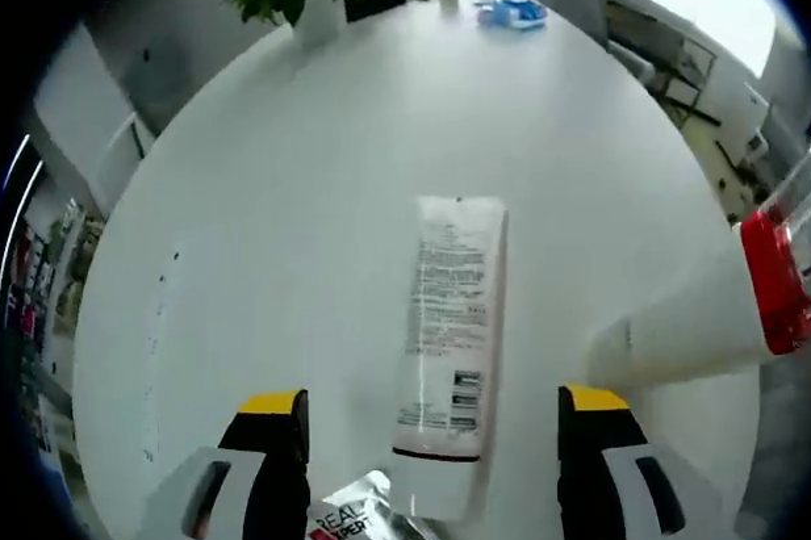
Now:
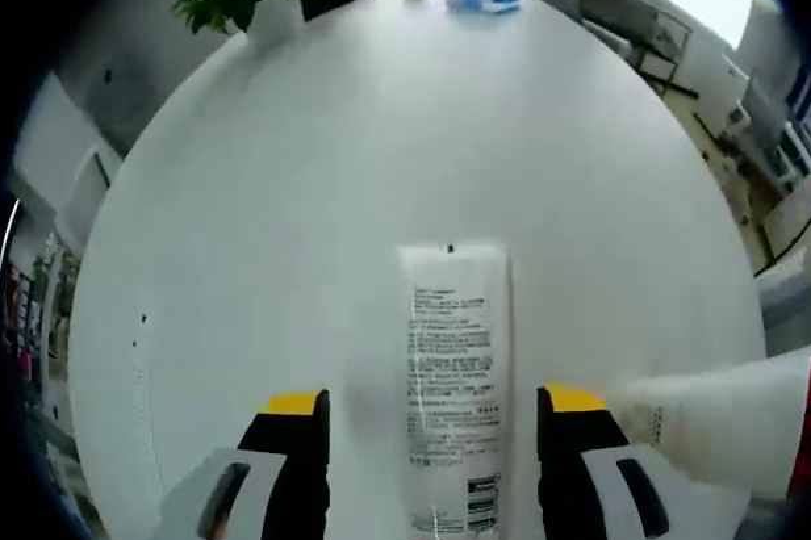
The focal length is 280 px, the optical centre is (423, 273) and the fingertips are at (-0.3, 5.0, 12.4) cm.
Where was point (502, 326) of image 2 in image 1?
[495, 251]
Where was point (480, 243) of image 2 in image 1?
[485, 197]
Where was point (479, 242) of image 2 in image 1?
[484, 197]
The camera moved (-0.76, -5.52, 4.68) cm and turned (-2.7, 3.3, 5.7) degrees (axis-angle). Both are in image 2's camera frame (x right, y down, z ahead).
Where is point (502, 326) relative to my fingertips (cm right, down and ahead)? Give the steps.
Same point in image 1: (495, 251)
Lens distortion: small
Without the rotation = (495, 251) rotated by (2.7, -3.3, -5.7) degrees = (475, 232)
Disparity in y = 232 - 326 = -94 px
Pixels from centre = 232 - 273 = -41 px
Depth = (focal length * move down - pixels from centre * move ahead) / disparity = (280 * (-5.52) - (-41) * 4.68) / (-94) = (-1545.6 - (-191.88)) / (-94) = -1353.72 / (-94) = 14.4 cm
Right of the camera ≈ 4.3 cm
Down from the camera ≈ 2.9 cm
From the fingertips = (right, down, depth) - fingertips = (4.3, 2.9, 14.4) - (-0.3, 5.0, 12.4) = (4.6, -2.1, 2.0) cm
Between the fingers? no
